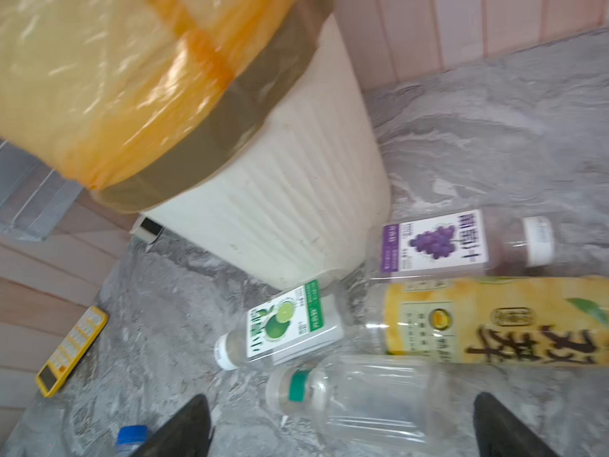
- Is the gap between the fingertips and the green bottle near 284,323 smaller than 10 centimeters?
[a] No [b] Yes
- a
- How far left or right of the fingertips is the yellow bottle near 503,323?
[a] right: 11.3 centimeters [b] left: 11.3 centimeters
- a
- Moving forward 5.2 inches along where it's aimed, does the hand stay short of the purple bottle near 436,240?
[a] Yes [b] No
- a
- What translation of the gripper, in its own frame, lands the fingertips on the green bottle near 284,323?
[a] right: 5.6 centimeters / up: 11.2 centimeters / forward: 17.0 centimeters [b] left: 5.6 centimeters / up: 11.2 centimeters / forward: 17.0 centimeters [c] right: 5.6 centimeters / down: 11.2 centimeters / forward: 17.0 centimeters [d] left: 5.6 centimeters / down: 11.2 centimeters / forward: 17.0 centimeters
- d
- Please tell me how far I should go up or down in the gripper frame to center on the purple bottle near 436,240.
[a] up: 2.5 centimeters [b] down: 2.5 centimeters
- b
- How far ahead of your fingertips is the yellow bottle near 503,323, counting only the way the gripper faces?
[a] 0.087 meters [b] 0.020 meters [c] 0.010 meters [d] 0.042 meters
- a
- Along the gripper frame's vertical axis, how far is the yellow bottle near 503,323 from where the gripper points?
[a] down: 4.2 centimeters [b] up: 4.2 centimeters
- a
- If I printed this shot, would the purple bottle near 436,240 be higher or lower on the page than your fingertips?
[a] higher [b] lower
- a
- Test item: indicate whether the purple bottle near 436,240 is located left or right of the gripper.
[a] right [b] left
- a
